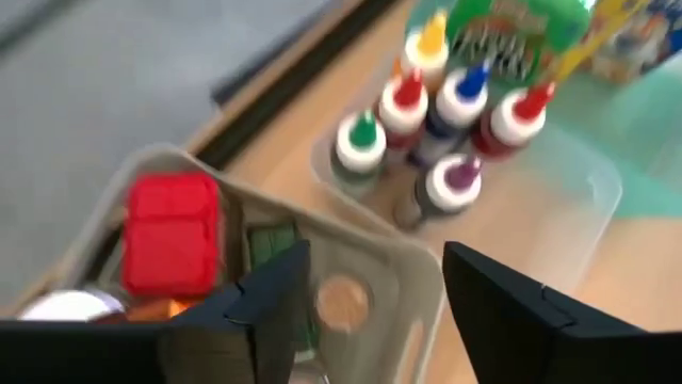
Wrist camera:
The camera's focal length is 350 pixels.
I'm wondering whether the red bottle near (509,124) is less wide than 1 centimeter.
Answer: No
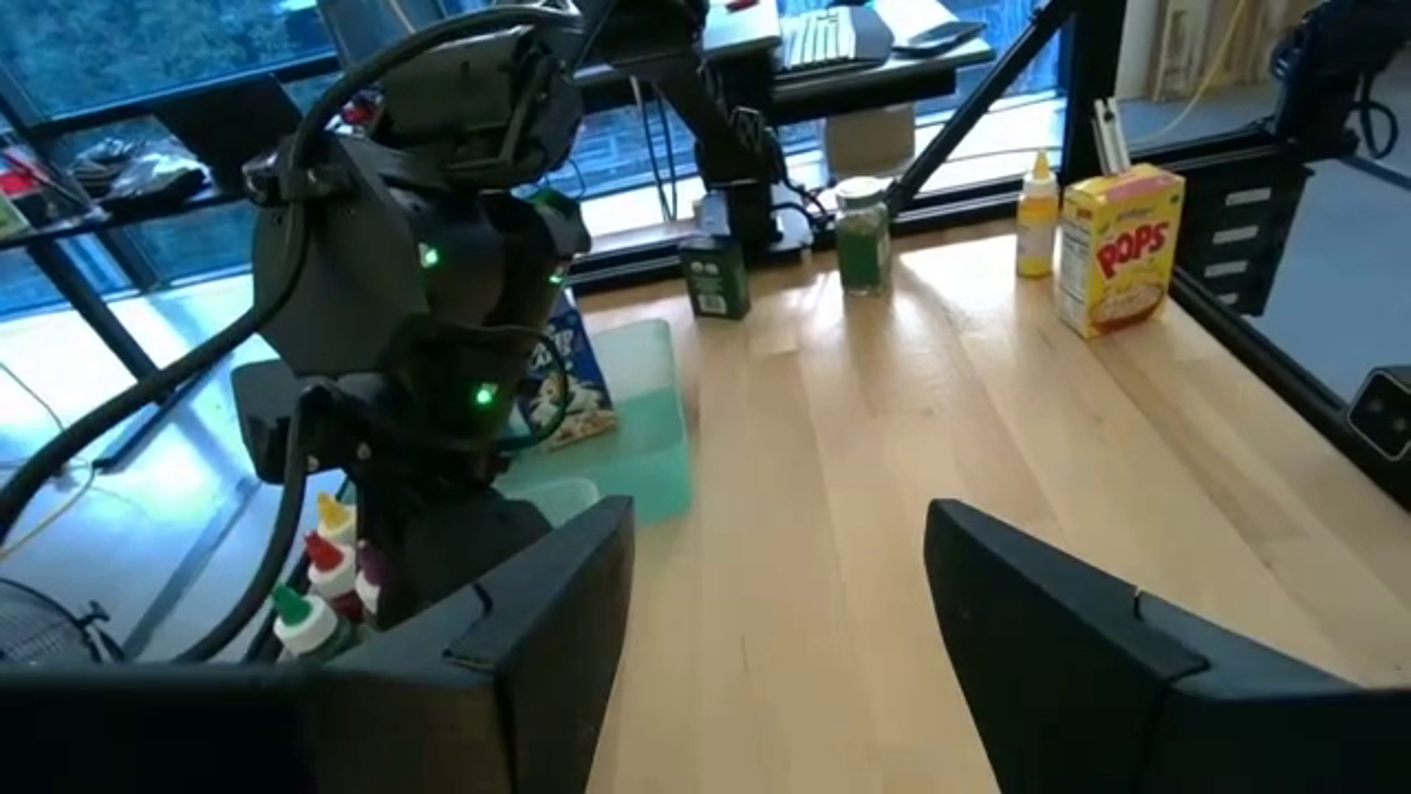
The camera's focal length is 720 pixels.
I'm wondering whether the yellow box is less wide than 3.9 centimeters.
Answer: No
